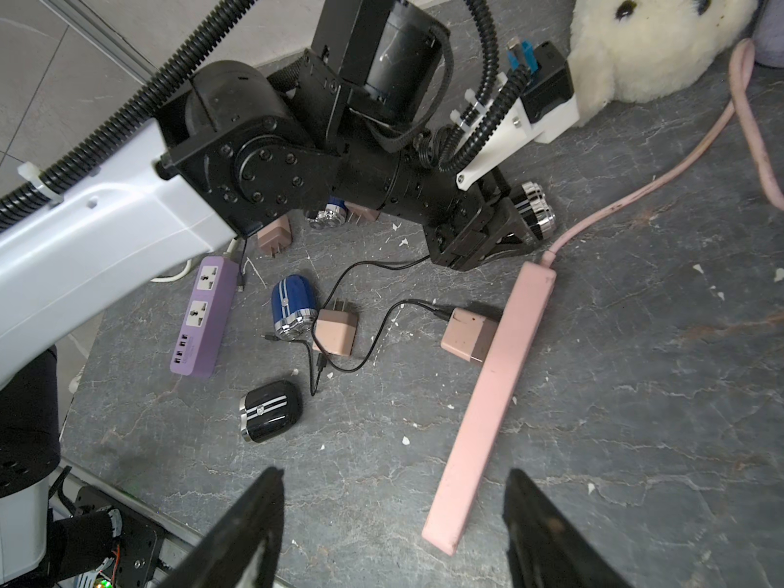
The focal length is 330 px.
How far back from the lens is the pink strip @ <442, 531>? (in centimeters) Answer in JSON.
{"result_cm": 25.5}
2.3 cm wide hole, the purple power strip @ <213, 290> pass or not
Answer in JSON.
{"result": false}
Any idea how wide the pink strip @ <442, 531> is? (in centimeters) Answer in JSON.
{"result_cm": 2.8}
